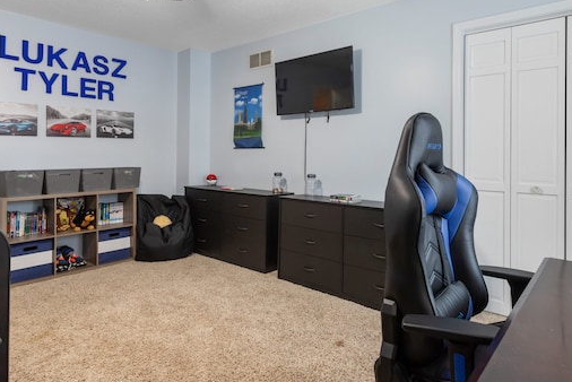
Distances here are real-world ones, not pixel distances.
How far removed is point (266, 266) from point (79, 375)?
77.2 inches

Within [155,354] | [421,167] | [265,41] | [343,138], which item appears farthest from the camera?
[265,41]

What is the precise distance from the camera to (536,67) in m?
2.48

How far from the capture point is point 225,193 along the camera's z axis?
4.14 metres

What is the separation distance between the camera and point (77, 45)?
13.1 ft

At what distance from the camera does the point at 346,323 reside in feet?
8.65

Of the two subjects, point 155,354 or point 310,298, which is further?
point 310,298

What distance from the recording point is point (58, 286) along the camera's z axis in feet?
11.2

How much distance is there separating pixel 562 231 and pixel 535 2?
1577 millimetres

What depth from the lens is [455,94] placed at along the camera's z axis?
2.80 m

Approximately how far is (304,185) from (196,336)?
1.92 m

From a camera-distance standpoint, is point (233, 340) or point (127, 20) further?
point (127, 20)

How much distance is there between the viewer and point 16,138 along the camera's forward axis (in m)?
3.67

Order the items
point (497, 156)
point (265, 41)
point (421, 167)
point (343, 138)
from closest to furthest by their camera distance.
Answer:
point (421, 167), point (497, 156), point (343, 138), point (265, 41)

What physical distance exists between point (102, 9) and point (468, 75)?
326cm

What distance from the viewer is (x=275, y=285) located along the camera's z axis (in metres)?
3.43

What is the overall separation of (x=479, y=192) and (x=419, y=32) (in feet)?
4.58

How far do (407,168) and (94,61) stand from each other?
405 centimetres

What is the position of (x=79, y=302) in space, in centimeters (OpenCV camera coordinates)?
(-161, 86, 305)

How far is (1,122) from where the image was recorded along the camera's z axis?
3.57m

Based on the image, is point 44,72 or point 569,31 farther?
point 44,72

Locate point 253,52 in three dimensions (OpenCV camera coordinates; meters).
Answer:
(-0.37, -1.62, 4.30)

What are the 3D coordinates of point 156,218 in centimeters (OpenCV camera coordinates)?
(-147, 31, 435)
